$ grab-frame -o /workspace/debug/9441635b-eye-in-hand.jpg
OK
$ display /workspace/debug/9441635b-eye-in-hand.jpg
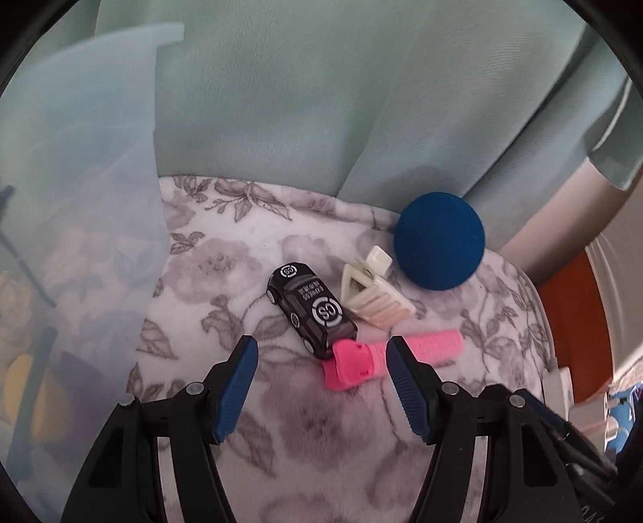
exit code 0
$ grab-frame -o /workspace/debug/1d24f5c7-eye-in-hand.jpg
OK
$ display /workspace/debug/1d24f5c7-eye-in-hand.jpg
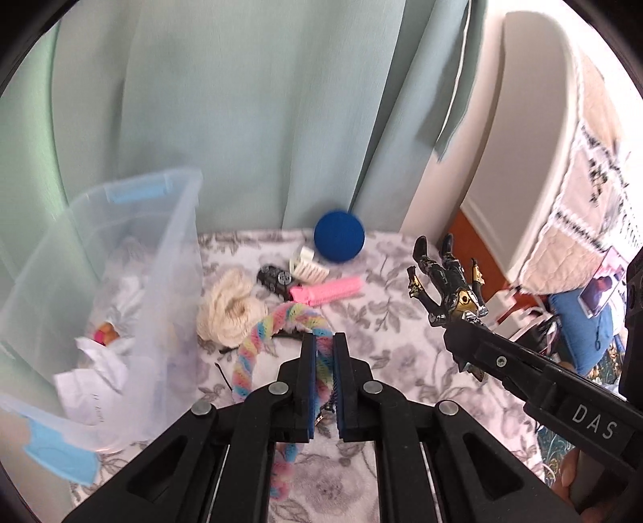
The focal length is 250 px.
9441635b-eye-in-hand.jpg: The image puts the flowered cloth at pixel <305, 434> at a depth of 124 millimetres.
